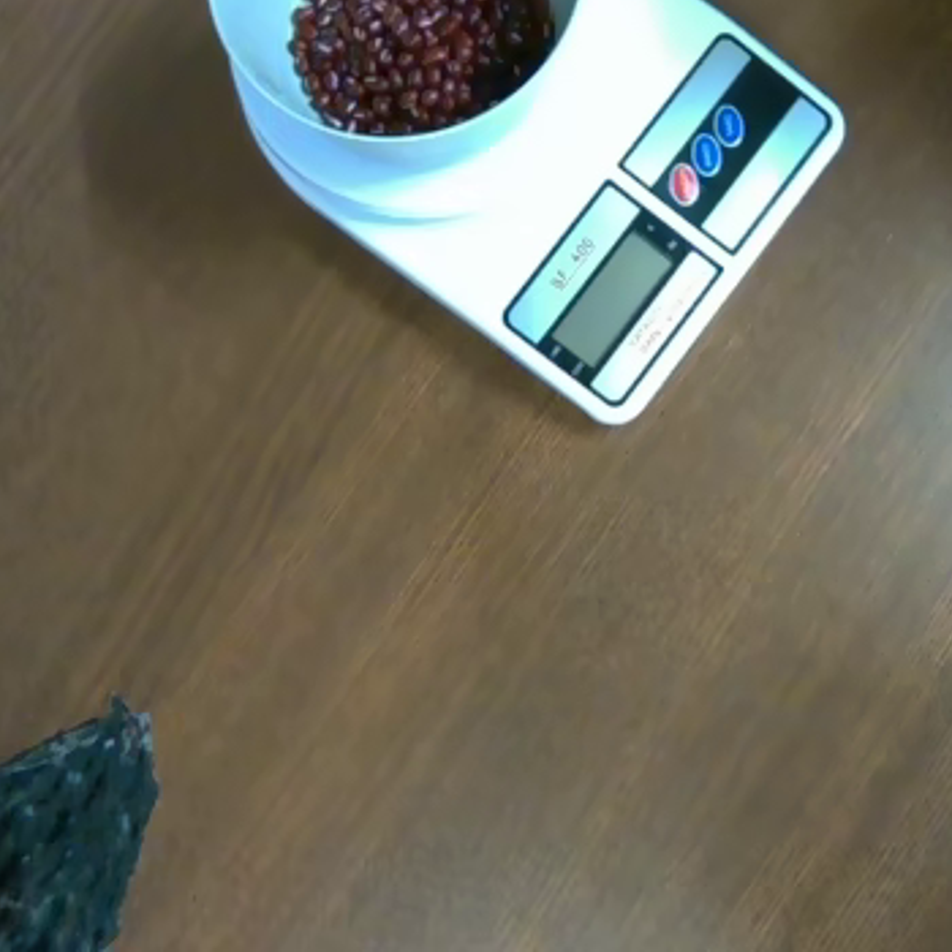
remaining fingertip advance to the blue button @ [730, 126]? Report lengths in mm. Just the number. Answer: 289
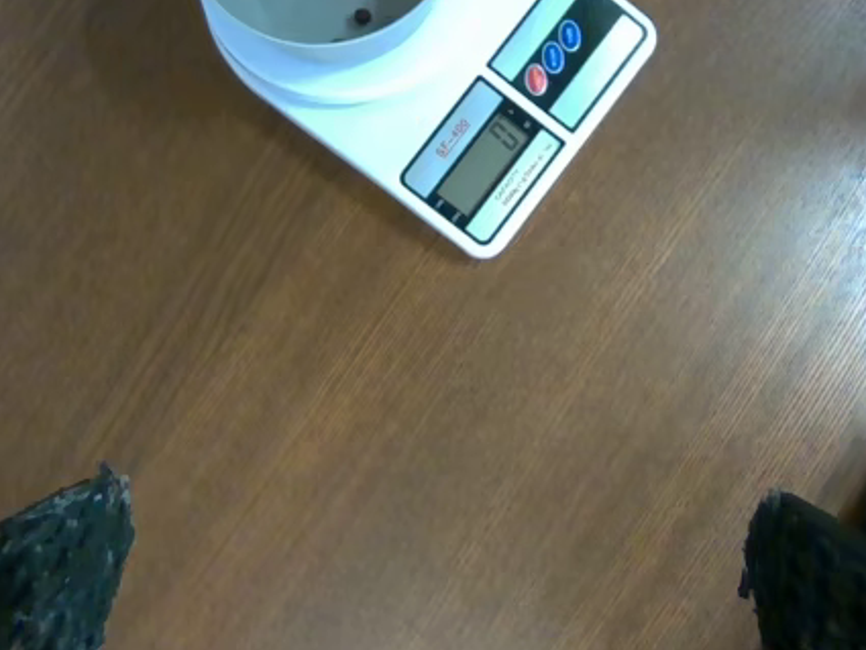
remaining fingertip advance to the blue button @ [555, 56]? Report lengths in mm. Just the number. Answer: 282
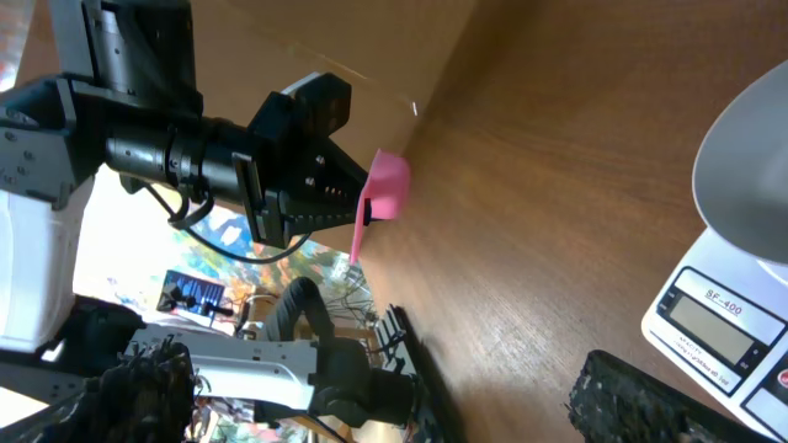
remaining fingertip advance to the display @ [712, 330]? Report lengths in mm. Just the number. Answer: 134
